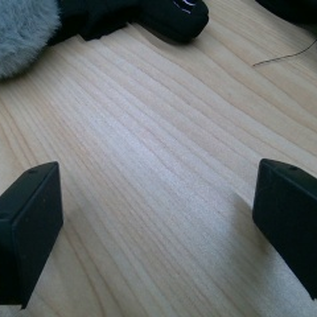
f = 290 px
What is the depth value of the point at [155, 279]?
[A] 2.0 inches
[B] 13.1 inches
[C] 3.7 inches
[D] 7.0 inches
C
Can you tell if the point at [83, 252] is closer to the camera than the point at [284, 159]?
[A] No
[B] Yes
B
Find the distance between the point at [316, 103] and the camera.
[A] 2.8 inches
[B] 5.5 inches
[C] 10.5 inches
B
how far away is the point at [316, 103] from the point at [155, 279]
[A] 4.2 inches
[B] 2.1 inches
A
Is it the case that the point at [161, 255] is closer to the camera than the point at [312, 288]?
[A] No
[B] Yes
A
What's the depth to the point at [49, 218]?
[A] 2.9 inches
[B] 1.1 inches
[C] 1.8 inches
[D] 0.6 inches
A
